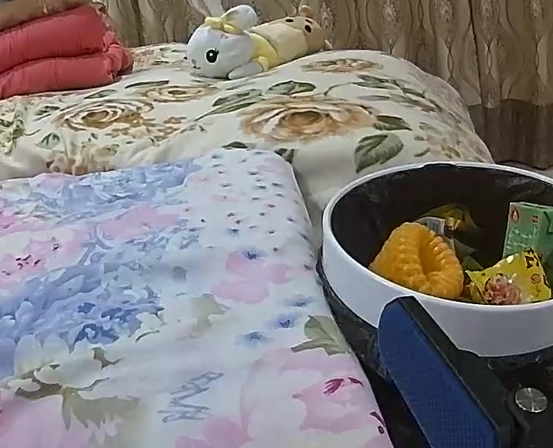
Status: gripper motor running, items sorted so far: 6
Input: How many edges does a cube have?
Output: Twelve edges
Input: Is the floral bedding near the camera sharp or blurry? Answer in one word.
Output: Sharp
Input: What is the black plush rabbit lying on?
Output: The plush rabbit is white and yellow rather than black, and it is lying on floral bedding.
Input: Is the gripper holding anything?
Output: No object can be seen held in the gripper, whose blue-padded finger is in front of the bin.
Input: Find the real distance, not the image one, between the spot at pixel column 332, row 97 and the spot at pixel column 531, row 252. [cm]
Output: Close to 47.1 centimeters.
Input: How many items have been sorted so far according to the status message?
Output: The status message says 6 items have been sorted so far.
